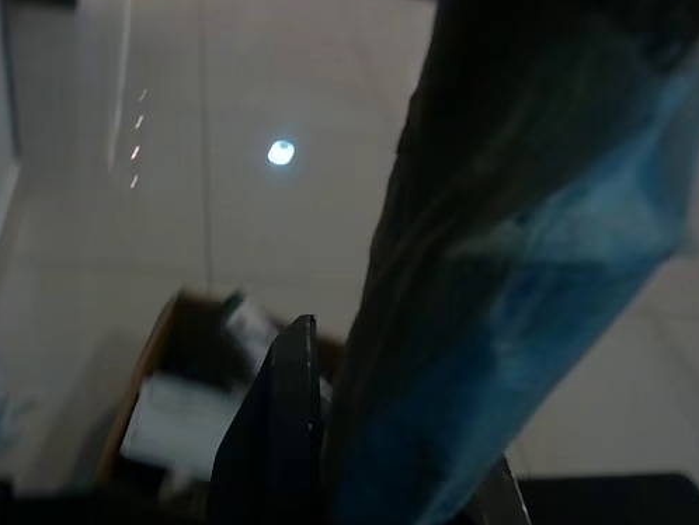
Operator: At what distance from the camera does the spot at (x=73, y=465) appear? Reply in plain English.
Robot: From the lens, the spot at (x=73, y=465) is about 71.9 cm away.
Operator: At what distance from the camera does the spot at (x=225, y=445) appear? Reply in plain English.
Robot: From the lens, the spot at (x=225, y=445) is about 7.2 cm away.
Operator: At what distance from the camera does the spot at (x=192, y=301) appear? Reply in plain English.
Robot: From the lens, the spot at (x=192, y=301) is about 77.0 cm away.
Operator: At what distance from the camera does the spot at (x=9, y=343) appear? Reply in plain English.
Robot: From the lens, the spot at (x=9, y=343) is about 78.9 cm away.
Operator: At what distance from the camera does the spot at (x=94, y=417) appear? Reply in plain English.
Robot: From the lens, the spot at (x=94, y=417) is about 76.3 cm away.
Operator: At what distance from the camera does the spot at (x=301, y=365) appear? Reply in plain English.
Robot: From the lens, the spot at (x=301, y=365) is about 8.1 cm away.
